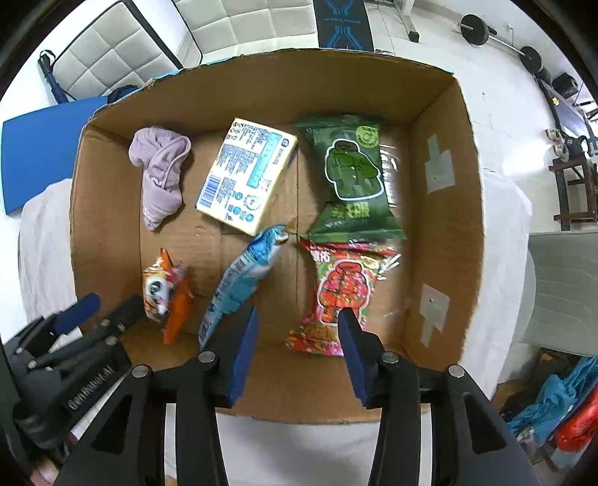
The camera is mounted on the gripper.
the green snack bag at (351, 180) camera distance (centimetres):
21.9
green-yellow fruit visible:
No.
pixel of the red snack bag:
(344, 292)
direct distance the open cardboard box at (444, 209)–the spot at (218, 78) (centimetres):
25.0
